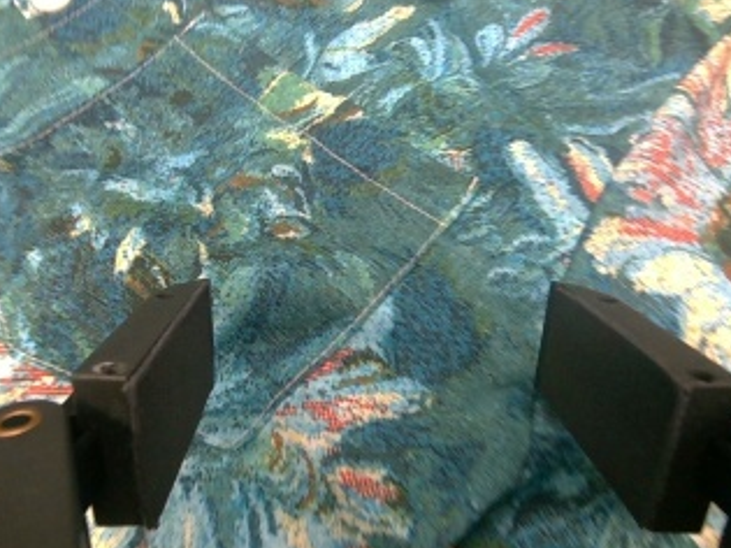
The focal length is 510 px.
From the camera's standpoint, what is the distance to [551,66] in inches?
5.88

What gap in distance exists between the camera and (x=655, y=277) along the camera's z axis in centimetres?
12.2

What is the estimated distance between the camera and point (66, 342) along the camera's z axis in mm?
106

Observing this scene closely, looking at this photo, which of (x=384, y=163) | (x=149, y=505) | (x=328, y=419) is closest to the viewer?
(x=149, y=505)

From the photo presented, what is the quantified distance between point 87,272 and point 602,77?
0.484 ft

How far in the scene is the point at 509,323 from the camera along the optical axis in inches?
4.52

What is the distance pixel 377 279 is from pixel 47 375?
7.6 cm

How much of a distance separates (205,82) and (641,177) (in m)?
0.120

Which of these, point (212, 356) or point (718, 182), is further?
point (718, 182)

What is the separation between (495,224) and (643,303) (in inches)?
1.47

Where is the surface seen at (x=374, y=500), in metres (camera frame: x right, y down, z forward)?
(0.002, 0.044, 0.097)

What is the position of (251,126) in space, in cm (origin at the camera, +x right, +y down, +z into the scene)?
(-3.1, -4.0, 13.6)

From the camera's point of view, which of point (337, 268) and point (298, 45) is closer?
point (337, 268)

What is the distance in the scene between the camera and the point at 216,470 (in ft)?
0.324

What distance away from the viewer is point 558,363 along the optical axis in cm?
8.9

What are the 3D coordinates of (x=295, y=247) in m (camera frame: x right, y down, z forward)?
(-0.017, -0.006, 0.119)

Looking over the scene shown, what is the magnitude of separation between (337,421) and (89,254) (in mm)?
70

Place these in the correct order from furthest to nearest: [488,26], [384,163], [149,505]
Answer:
[488,26], [384,163], [149,505]

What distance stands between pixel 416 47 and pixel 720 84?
86 millimetres

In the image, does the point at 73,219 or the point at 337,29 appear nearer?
the point at 73,219

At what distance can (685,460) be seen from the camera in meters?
0.067

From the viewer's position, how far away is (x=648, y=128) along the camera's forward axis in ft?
0.463

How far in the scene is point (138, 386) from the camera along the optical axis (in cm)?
6.2
